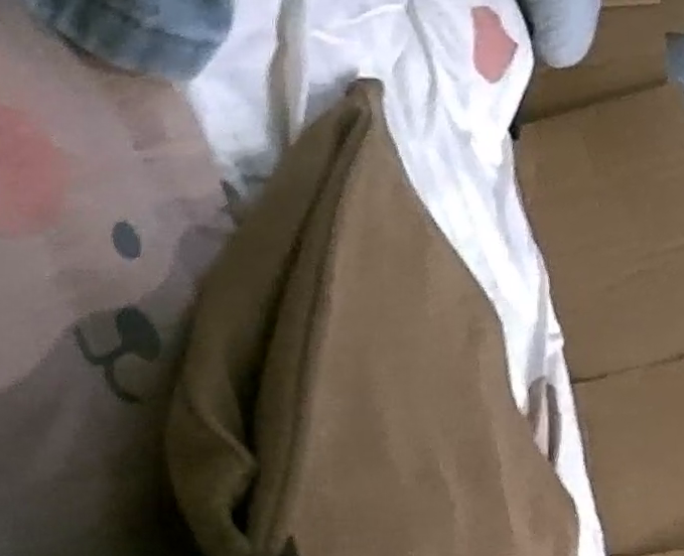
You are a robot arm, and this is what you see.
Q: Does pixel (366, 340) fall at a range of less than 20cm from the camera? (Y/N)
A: N
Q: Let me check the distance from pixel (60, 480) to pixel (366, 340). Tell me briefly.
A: Taking depth into account, pixel (60, 480) and pixel (366, 340) are 15.6cm apart.
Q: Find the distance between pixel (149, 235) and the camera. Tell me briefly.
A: The distance between the lens and pixel (149, 235) is 21.1cm.
